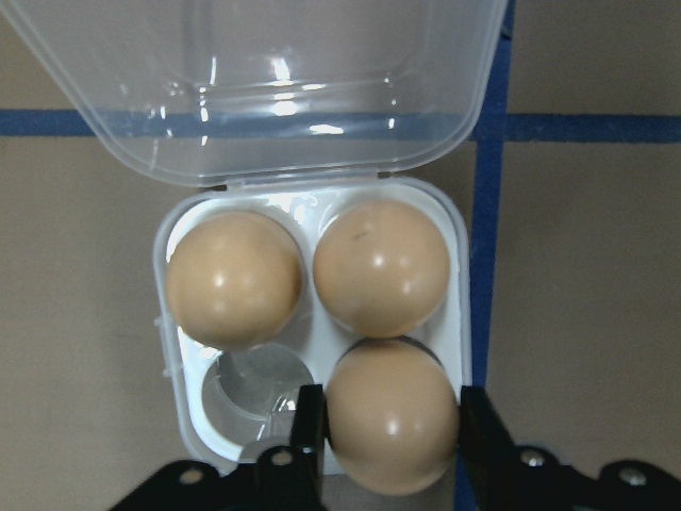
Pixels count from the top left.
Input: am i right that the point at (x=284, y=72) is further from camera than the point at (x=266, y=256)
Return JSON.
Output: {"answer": true}
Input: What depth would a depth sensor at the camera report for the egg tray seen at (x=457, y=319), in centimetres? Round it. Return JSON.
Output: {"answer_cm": 16}
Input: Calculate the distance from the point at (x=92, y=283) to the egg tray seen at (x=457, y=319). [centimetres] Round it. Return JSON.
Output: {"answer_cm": 14}
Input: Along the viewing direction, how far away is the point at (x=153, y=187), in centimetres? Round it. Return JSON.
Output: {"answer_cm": 19}
